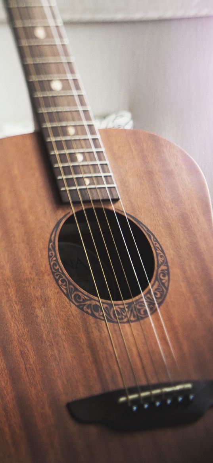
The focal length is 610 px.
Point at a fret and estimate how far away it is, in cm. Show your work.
Pixel: (88, 186)
Opposite edges: (60, 188), (115, 185)
Size in the image = √((115 − 60)² + (188 − 185)²) = 55 px
Physical size ≈ 5.2 cm
Distance from the camera = focal length × physical size / size in the image = 610 × 5.2 / 55 = 57.7 cm
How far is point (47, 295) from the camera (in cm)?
50.5
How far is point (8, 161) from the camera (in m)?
0.564
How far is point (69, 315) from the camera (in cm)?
50.1
